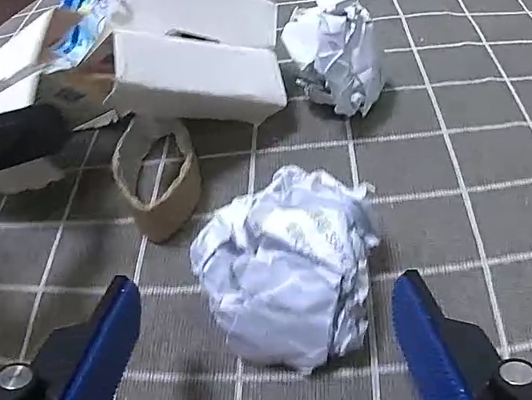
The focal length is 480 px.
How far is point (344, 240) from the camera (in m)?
0.127
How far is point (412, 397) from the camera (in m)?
0.122
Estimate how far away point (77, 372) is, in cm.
7.9
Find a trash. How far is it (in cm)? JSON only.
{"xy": [281, 269], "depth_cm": 12.5}
